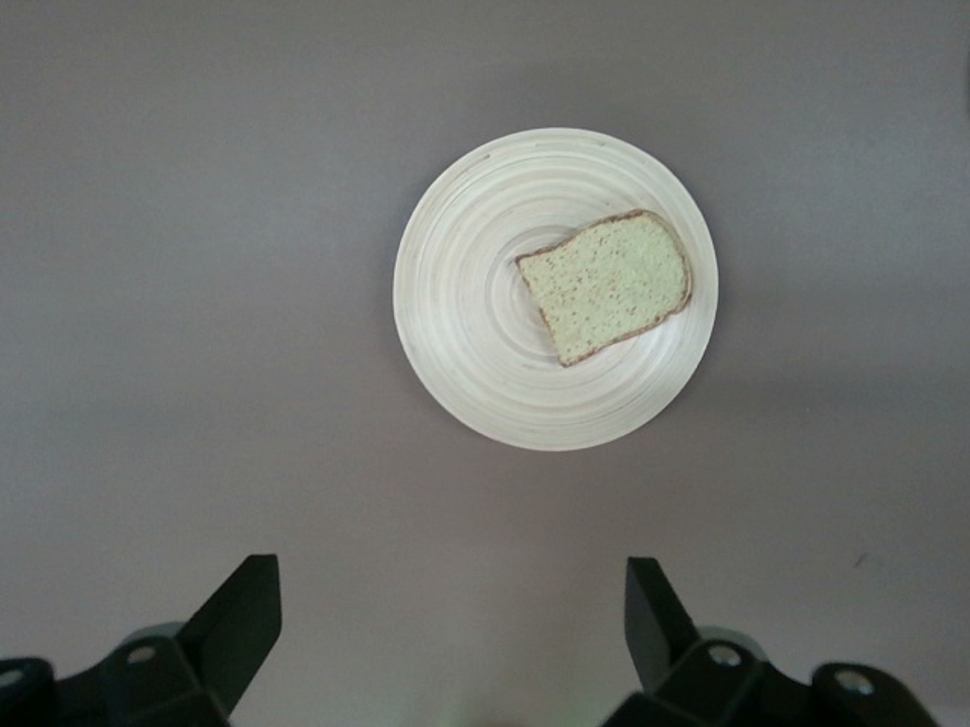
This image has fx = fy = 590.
Query: What displacement of the plate seen at (469, 320), in camera-frame left/right, up/down and forward/back, would make it coincide with the toast seen at (607, 285)? Measure in centimeters. Count right and down and forward as positive.
Result: (13.0, -3.0, -3.4)
Query: In terms of width, is the toast smaller than 23 cm? True or false?
Result: true
